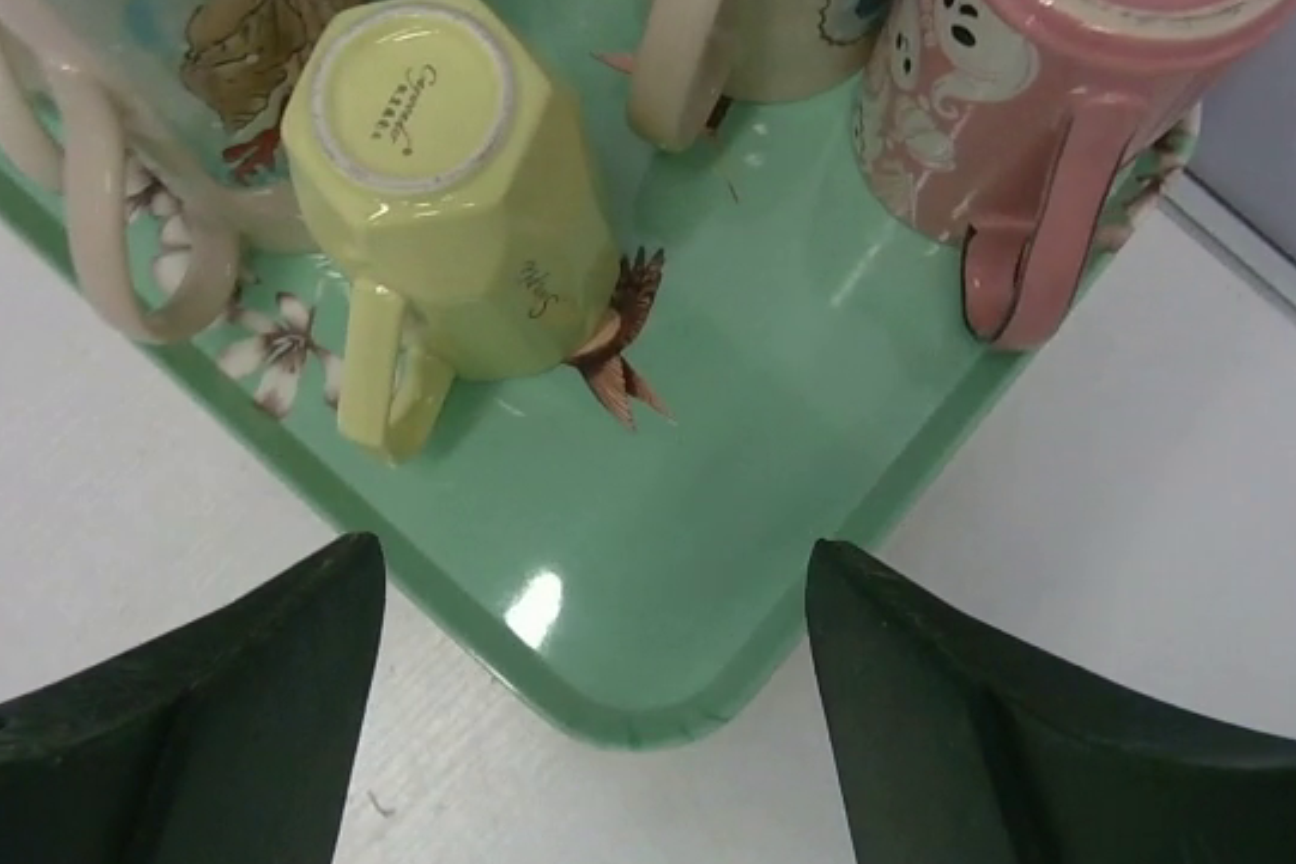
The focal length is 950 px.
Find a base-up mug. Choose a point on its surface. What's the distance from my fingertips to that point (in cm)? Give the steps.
Where the fingertips would meet: at (594, 560), depth ≈ 14.9 cm
Base-up mug: at (444, 183), depth ≈ 21.2 cm
Ahead = object depth − fingertip depth = 21.2 − 14.9 = 6.3 cm
Right of the fingertips ≈ -3.5 cm
Down from the fingertips ≈ -7.7 cm
Distance = √(ahead² + right² + down²) = √(6.3² + (-3.5)² + (-7.7)²) = 10.5 cm
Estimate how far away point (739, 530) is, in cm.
30.7
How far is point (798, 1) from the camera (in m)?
0.278
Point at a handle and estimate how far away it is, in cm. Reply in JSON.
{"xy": [1026, 264], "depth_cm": 25.3}
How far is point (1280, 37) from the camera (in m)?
0.305
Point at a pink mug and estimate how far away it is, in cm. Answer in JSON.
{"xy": [1074, 3], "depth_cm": 20.7}
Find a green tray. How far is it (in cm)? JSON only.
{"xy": [614, 566], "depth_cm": 30.7}
